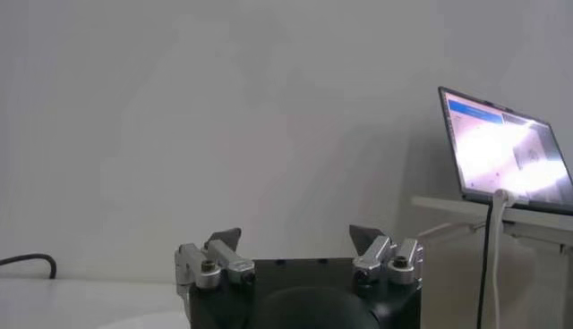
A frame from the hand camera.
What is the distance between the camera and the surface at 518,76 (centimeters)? I'd estimate 83.6 centimeters.
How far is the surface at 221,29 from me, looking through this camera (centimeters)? I'd estimate 54.8 centimeters.
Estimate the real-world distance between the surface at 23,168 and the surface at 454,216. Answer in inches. approx 27.7 inches
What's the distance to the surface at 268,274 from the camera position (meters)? Maybe 0.153 meters.
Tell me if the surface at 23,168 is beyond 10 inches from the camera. Yes.
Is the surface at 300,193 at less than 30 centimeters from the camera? No.
